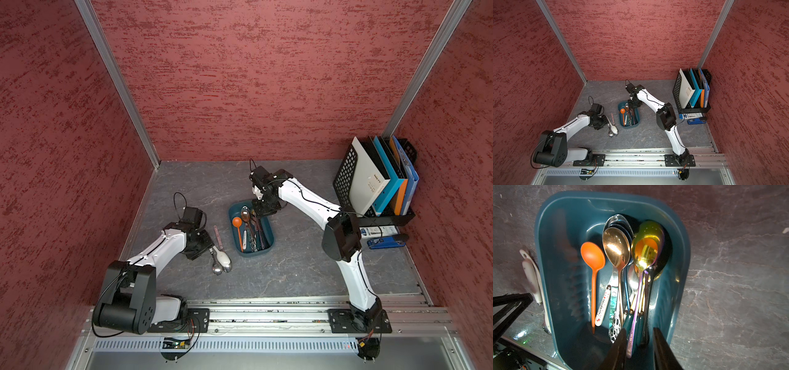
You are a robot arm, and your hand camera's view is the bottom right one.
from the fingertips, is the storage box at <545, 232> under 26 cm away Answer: Yes.
